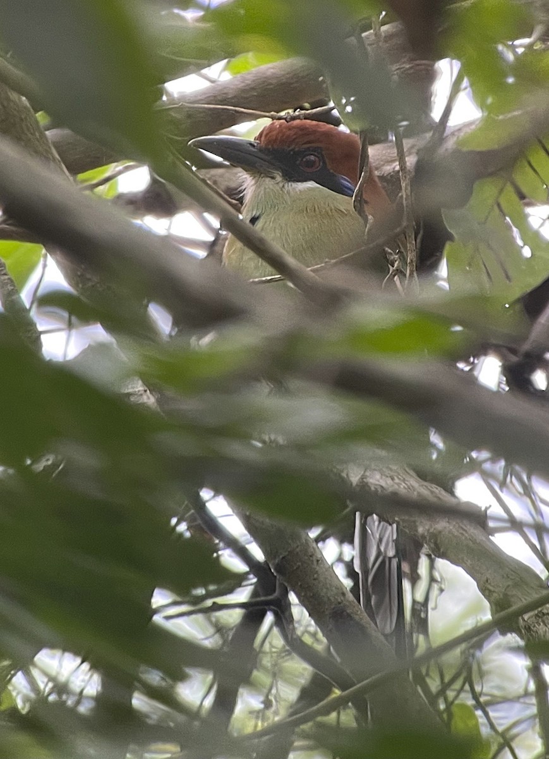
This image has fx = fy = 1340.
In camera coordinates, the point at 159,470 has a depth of 245 mm.
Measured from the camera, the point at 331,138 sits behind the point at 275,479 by 318 mm.
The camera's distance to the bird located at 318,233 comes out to 539 mm.
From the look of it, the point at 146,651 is 247 mm from the camera.
